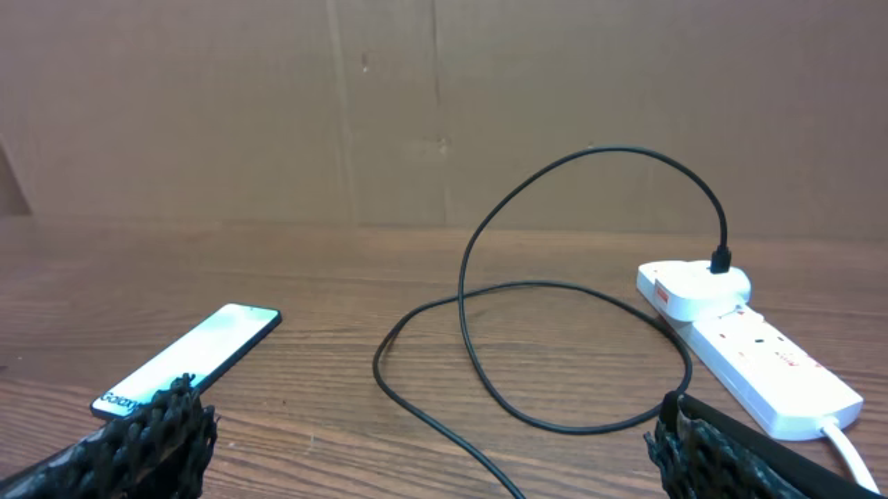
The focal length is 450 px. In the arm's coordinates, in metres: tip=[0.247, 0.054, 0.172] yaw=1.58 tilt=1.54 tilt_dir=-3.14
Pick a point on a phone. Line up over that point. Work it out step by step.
Phone: at (208, 351)
Where the gripper would land: below the image
Error right in the image ~ -0.228 m
Error up in the image ~ 0.259 m
Image right, in the arm's axes = (cos(yaw), sin(yaw)) = (cos(1.58), sin(1.58)) = (-0.009, 1.000)
Image up, in the arm's axes = (-sin(yaw), cos(yaw)) = (-1.000, -0.009)
Move = error right * image right + error up * image up = -0.228 * (-0.009, 1.000) + 0.259 * (-1.000, -0.009) = (-0.257, -0.230) m
New position = tip + move = (0.247, 0.054) + (-0.257, -0.230) = (-0.010, -0.176) m
Distance to move = sqrt((-0.257)**2 + (-0.230)**2) = 0.345 m
Lined up to begin with (within 0.02 m)? 0.345 >= 0.02, so no
